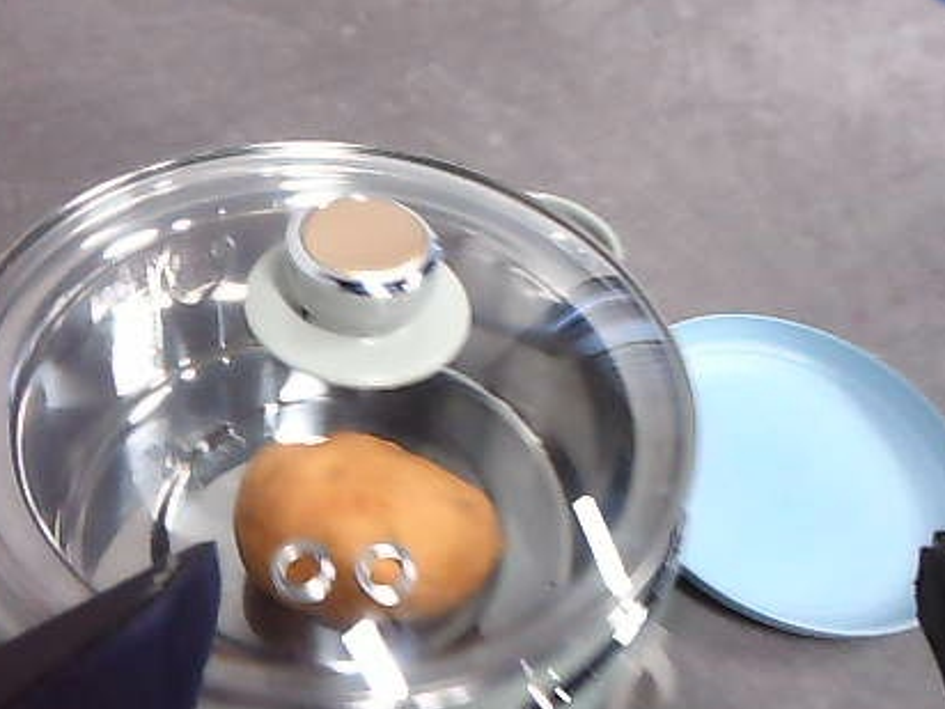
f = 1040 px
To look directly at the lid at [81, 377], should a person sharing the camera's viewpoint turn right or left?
left
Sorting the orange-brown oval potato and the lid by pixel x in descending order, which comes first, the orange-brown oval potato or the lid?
the orange-brown oval potato
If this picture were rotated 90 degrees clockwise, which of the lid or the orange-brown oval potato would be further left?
the orange-brown oval potato
